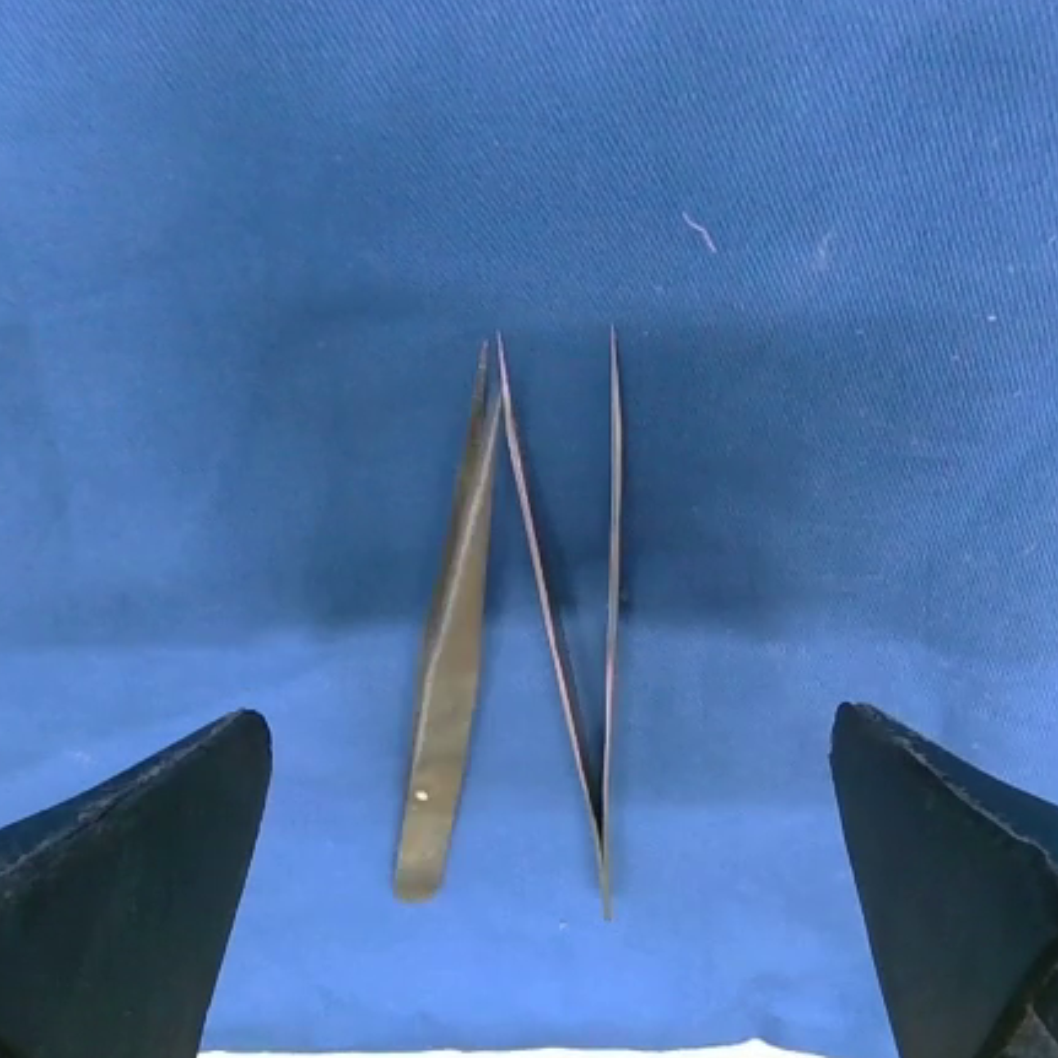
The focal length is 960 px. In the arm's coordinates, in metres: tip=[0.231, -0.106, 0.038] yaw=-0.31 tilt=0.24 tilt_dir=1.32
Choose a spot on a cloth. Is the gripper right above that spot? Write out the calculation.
Cloth: pixel (978, 266)
Where the gripper would land: (557, 645)
Offset right in the picture ≈ 0.057 m
Offset up in the picture ≈ 0.065 m
Picture right, in the arm's axes = (cos(yaw), sin(yaw)) = (cos(-0.31), sin(-0.31)) = (0.952, -0.305)
Picture up, in the arm's axes = (-sin(yaw), cos(yaw)) = (0.305, 0.952)
Move = offset right · picture right + offset up · picture up = 0.057 · (0.952, -0.305) + 0.065 · (0.305, 0.952) = (0.074, 0.044) m
New position = tip + move = (0.231, -0.106) + (0.074, 0.044) = (0.305, -0.062) m
Length of the move = √(0.074² + 0.044²) = 0.086 m
Lined up (within 0.02 m)? 0.086 ≥ 0.02, so no
